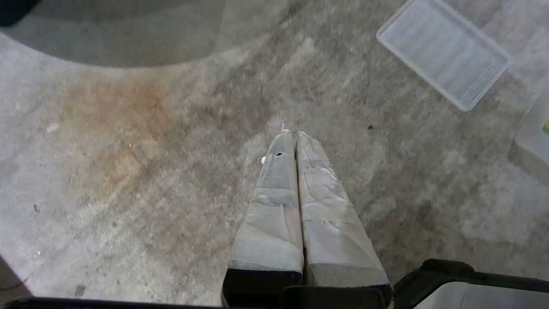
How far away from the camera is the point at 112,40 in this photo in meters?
0.678

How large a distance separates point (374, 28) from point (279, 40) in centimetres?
22.4

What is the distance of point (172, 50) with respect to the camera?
2.229ft

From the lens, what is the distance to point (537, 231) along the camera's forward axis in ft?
2.098

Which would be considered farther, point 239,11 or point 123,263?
point 239,11

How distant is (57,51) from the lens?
666 millimetres

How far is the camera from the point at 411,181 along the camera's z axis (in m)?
0.647

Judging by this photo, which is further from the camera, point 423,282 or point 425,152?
point 425,152

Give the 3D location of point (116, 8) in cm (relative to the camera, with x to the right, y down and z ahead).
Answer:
(-37.1, -34.2, 69.5)

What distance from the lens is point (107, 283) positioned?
0.575 metres

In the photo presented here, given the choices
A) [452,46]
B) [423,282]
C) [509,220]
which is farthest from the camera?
[452,46]

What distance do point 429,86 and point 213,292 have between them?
64.0cm

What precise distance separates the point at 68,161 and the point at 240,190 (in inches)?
14.43

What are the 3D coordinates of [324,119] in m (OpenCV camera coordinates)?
(0.108, -0.076, 0.664)

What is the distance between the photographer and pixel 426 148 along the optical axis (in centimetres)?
66.2

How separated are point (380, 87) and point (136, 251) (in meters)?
0.623

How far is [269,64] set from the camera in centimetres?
68.3

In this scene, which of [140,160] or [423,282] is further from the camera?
[140,160]

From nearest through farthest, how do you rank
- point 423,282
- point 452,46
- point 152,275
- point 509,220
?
point 423,282, point 152,275, point 509,220, point 452,46

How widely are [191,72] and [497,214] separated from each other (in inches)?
28.42

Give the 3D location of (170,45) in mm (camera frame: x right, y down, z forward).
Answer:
(-238, -248, 682)

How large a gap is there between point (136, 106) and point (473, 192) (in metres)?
0.744

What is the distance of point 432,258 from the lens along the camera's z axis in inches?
22.57
